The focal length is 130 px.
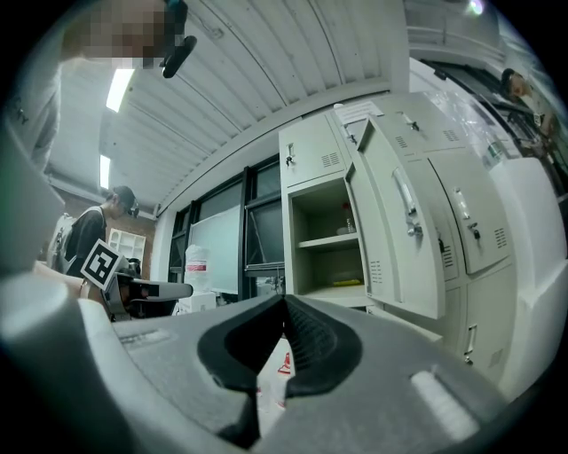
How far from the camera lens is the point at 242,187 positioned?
1845mm

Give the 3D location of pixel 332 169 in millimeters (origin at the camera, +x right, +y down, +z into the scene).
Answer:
(194, -236, 499)

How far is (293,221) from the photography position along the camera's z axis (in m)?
0.563

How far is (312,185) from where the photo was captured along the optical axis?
528 mm

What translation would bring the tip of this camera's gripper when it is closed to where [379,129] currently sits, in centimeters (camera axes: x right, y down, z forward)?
(21.3, -26.7, 10.9)

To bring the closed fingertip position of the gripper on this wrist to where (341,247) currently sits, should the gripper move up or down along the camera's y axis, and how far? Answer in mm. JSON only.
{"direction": "down", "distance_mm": 52}

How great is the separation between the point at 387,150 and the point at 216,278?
7.311 ft

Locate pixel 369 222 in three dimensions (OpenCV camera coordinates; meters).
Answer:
(0.244, -0.017, 0.346)

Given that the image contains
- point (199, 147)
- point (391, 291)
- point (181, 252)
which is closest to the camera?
point (391, 291)

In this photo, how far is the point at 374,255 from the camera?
1.090 ft

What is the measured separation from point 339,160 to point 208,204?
9.099 ft

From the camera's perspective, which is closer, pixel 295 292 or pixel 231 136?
pixel 295 292

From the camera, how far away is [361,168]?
33.2 centimetres

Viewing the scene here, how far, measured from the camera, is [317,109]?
124.4 cm

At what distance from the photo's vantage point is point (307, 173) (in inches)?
21.76

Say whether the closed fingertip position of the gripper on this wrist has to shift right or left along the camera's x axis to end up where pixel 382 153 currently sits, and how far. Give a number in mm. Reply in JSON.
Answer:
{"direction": "right", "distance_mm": 231}

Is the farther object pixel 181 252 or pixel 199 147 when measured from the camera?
pixel 181 252

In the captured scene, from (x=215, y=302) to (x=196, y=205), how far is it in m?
2.409

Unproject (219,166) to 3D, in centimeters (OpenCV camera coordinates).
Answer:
(-102.2, -97.9, 188.9)

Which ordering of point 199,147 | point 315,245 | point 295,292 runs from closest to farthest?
point 295,292, point 315,245, point 199,147

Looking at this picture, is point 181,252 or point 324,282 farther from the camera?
point 181,252

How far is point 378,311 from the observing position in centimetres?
31.5

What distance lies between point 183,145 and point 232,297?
2.472 meters

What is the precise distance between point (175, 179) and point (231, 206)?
66.24 inches

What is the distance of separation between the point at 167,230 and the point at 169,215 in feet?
1.464

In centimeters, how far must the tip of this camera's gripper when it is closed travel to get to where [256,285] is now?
165.0

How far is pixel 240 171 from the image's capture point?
207.2 centimetres
